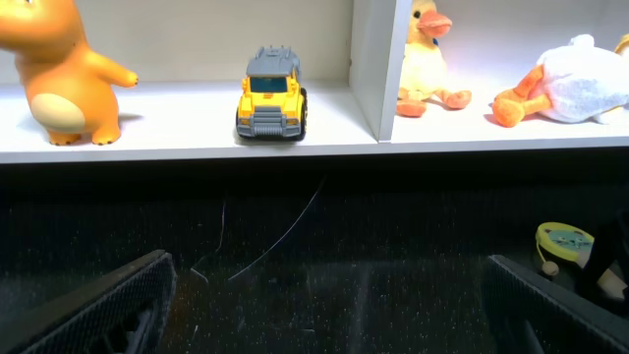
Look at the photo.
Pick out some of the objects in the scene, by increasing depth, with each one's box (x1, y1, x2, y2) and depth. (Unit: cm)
- orange dinosaur figurine: [0, 0, 138, 146]; 26.4 cm
- yellow toy truck: [236, 47, 308, 141]; 27.3 cm
- white plush toy: [493, 34, 629, 127]; 30.2 cm
- yellow duck plush toy: [396, 0, 472, 118]; 34.3 cm

